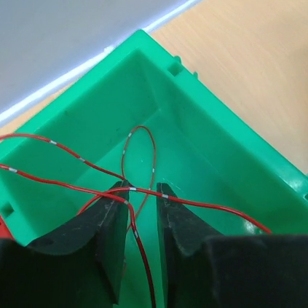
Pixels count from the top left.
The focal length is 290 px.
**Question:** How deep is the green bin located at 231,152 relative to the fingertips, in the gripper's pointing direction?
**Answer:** 1.2 centimetres

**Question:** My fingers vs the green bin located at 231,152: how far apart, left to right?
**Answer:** 4.6 centimetres right

